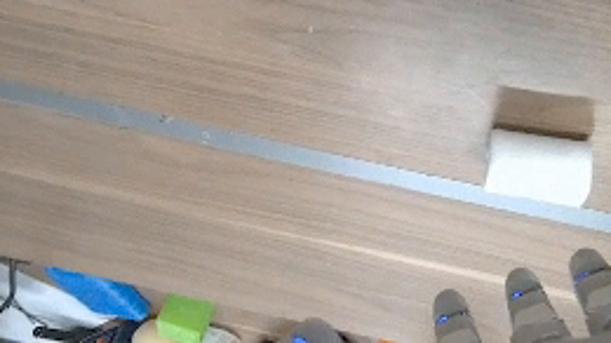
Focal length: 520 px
| point-to-point distance the surface at (384, 69)–the surface at (450, 118) (m) | 0.04 |
| the bandage distance from viewpoint (m) | 0.25 |
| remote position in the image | Not found |
